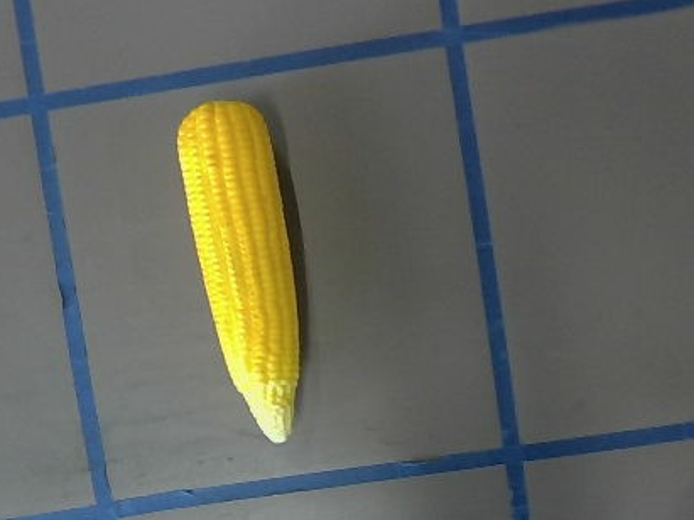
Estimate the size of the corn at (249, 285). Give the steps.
Physical span: about 18.1 cm
Opposite edges: (215, 102), (279, 441)
Apparent span = sqrt((279 - 215)^2 + (441 - 102)^2) = 345 px
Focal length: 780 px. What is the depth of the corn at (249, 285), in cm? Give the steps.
Distance = focal length * physical span / apparent span = 780 * 18.1 / 345 = 40.9 cm
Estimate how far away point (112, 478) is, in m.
0.457
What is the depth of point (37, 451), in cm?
45.8
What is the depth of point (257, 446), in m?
0.453
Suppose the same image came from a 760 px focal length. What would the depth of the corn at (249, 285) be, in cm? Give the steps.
Distance = focal length * physical span / apparent span = 760 * 18.1 / 345 = 39.9 cm
